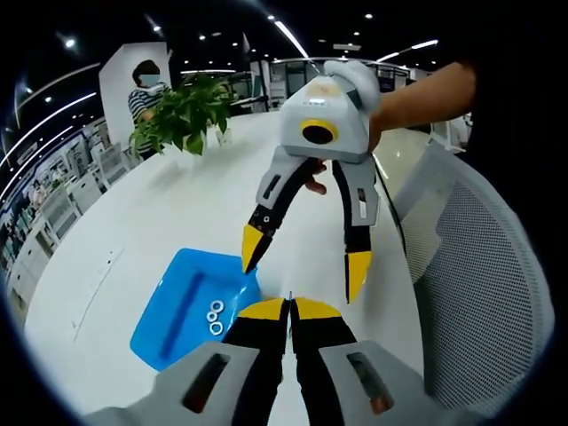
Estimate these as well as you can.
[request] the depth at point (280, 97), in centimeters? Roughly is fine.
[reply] around 525 cm
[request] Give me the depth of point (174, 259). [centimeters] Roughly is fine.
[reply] around 22 cm
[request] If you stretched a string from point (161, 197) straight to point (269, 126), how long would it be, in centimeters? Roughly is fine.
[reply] around 76 cm
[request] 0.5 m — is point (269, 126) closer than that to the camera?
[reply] no
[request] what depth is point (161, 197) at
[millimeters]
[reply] around 471 mm
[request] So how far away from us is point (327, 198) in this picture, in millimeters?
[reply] around 391 mm
